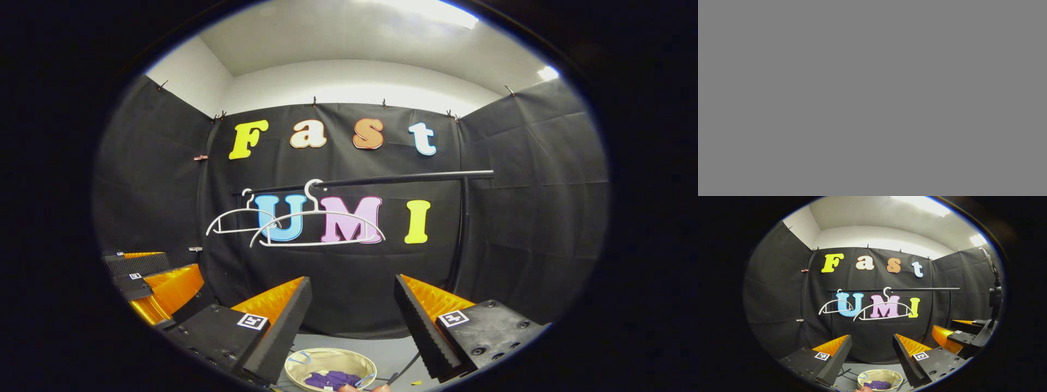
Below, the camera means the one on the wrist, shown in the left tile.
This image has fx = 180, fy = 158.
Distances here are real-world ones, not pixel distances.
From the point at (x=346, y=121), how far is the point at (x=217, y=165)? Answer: 94.6 cm
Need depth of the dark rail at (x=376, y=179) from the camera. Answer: 37.4 cm
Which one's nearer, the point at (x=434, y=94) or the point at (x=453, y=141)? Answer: the point at (x=453, y=141)
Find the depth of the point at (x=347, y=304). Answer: 94.7 cm
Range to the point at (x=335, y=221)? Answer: 96.9 cm
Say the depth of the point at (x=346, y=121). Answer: 103.8 cm
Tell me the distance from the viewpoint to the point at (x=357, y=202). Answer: 99.4 cm
